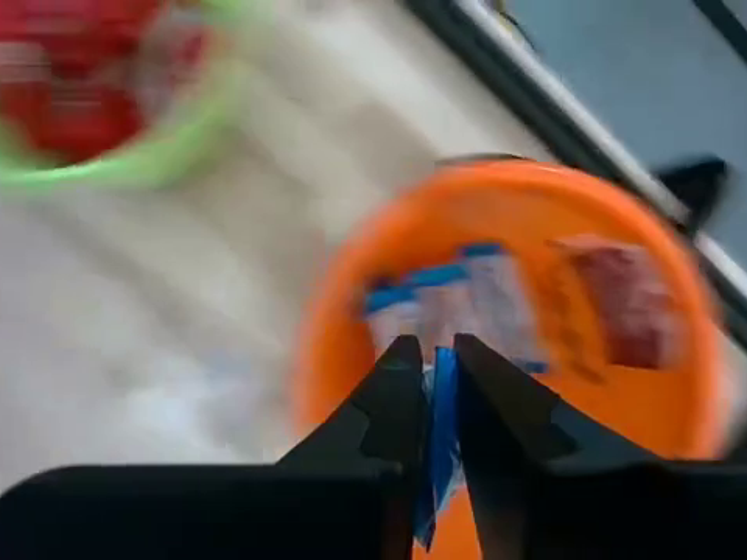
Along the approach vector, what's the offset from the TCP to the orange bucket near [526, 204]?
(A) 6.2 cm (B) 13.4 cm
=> (B) 13.4 cm
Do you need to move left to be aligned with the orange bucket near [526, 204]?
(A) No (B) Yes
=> (A) No
